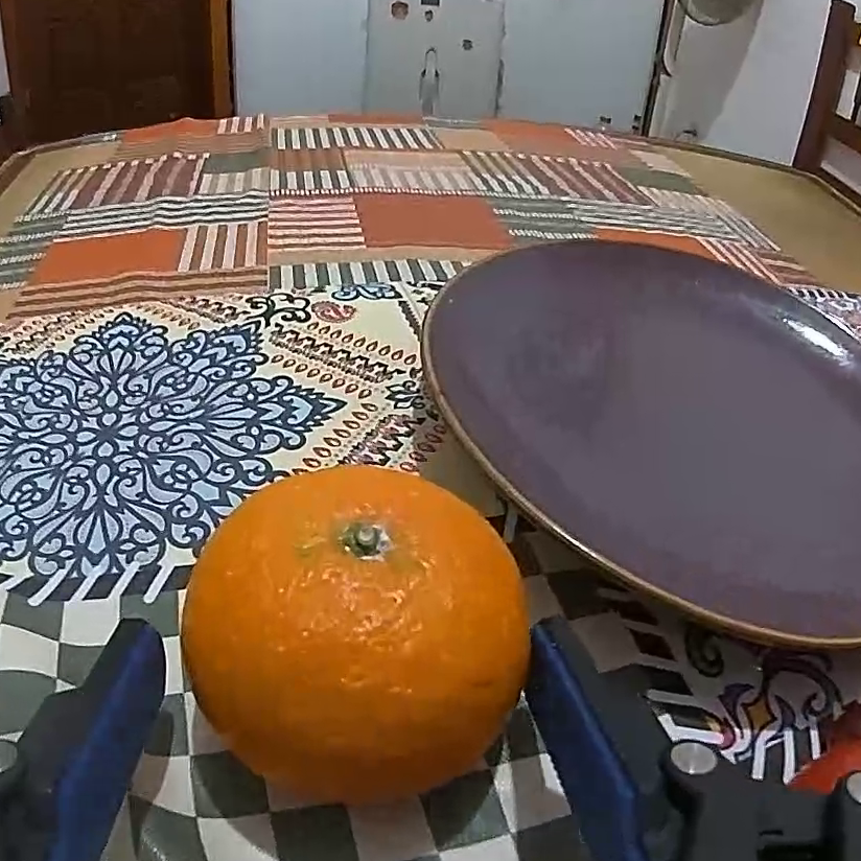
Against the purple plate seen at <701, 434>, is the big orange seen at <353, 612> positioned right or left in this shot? Left
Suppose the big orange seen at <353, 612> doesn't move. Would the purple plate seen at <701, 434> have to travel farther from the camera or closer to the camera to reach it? Closer
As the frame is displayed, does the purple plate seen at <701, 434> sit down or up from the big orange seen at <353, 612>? Up
